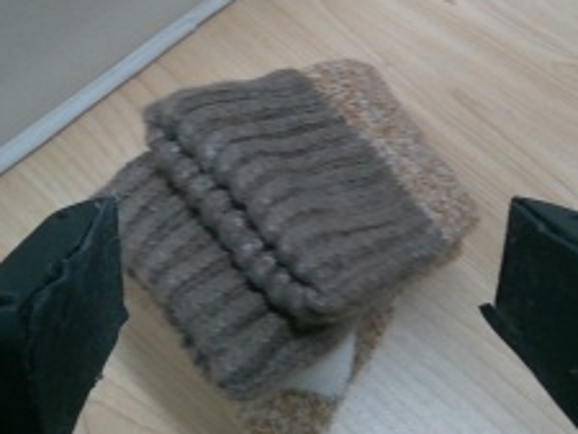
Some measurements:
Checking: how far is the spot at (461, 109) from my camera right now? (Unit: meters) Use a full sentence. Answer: Seen from the camera, the spot at (461, 109) lies at a depth of 0.280 meters.
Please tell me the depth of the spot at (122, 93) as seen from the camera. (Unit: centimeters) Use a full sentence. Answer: The camera is separated from the spot at (122, 93) by 26.5 centimeters.
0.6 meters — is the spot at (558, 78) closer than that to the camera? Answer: yes
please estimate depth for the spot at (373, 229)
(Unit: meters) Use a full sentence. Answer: Measured from the camera, the spot at (373, 229) is 0.166 meters away.
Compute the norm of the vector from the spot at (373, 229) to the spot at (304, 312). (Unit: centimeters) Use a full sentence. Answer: The spot at (373, 229) and the spot at (304, 312) are 3.8 centimeters apart.
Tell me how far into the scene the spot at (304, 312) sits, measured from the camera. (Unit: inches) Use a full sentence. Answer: The spot at (304, 312) appears at a camera distance of 5.6 inches.
